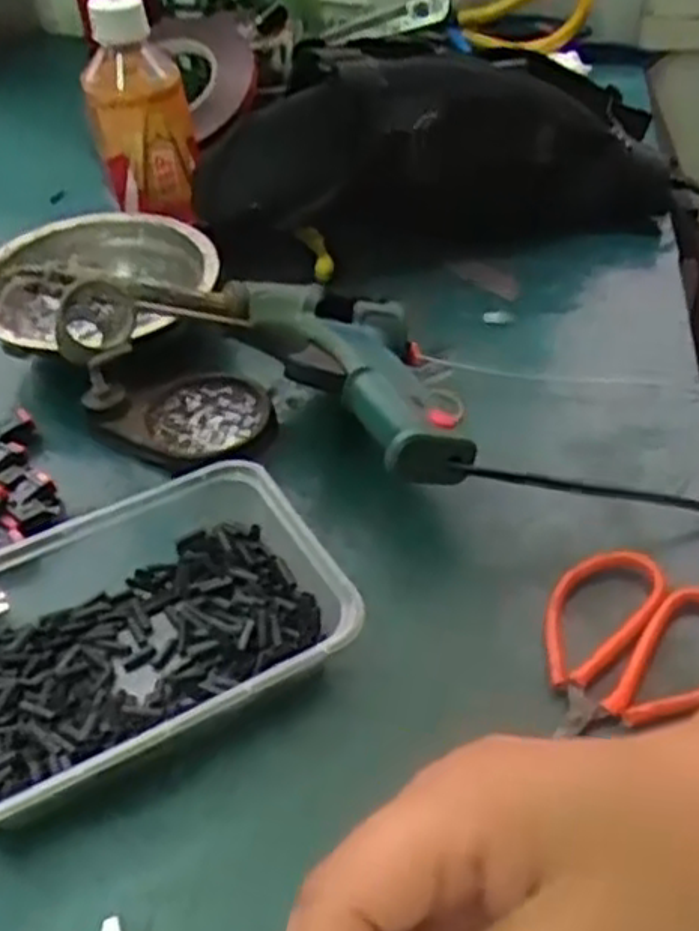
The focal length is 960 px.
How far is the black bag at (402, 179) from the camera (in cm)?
56.1
